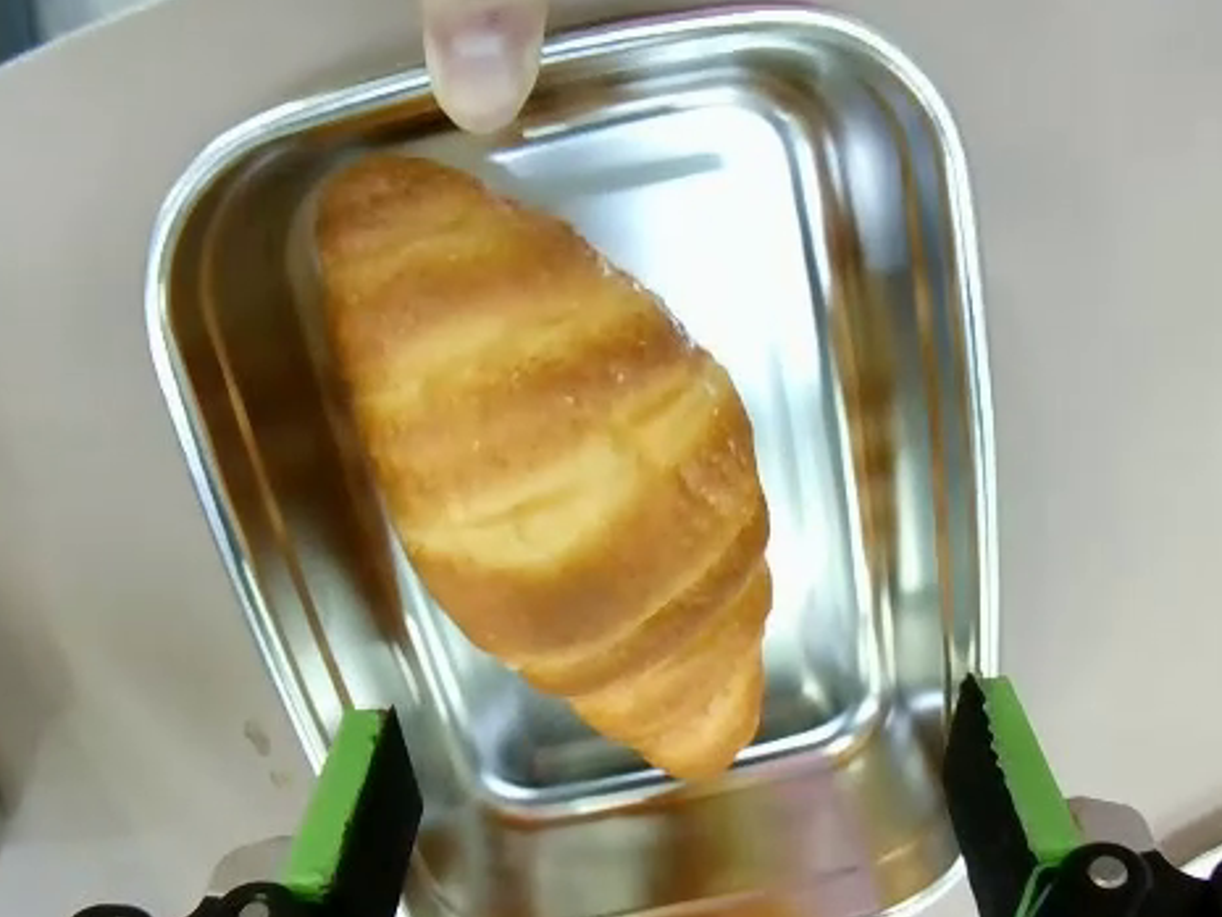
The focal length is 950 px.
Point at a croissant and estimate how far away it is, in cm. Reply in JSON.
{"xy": [545, 479], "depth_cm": 15.7}
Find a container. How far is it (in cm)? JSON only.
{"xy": [921, 348], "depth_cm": 16.2}
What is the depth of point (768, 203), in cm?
18.3
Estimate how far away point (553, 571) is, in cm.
16.2
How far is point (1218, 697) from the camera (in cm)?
24.3
